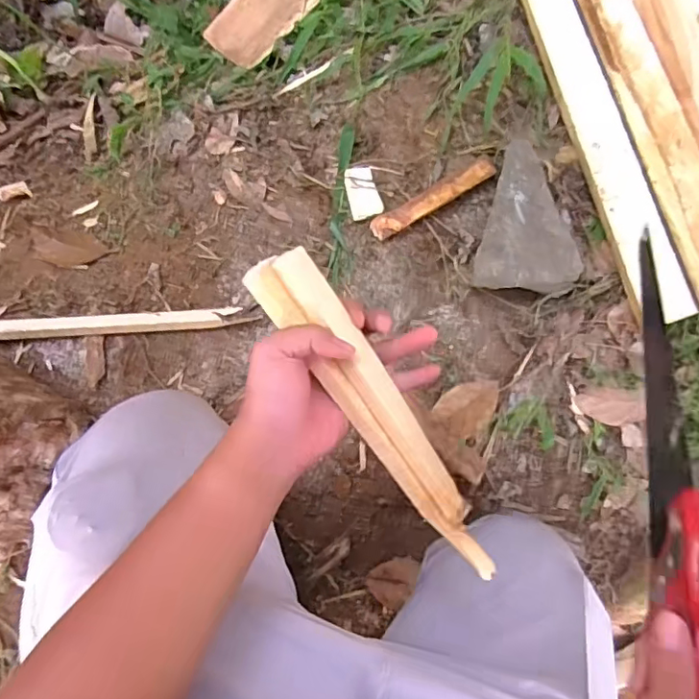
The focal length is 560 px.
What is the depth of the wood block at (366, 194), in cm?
73.9
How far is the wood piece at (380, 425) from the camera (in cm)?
43.3
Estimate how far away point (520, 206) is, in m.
0.642
